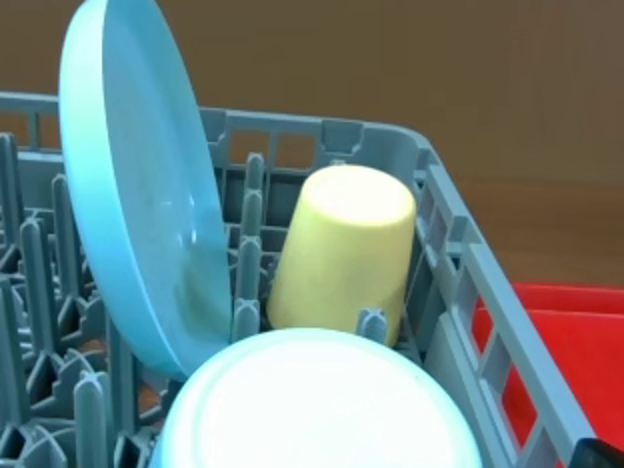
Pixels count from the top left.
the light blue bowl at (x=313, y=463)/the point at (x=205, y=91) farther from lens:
The point at (x=205, y=91)
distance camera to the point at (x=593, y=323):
45.1 cm
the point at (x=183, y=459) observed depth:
18.4 cm
